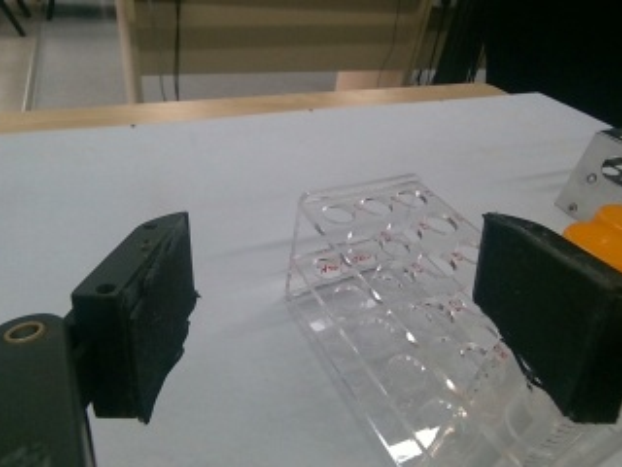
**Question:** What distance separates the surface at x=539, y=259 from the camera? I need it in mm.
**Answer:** The depth is 85 mm.

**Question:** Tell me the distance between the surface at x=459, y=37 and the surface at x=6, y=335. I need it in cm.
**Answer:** Somewhere around 166.6 cm.

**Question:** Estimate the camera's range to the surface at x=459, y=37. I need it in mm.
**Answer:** The depth is 1471 mm.

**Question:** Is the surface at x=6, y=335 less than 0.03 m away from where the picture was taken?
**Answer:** Nope

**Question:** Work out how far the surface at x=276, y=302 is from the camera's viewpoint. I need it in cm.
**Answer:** The depth is 25.5 cm.

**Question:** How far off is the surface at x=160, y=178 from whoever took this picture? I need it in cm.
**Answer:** The depth is 34.4 cm.

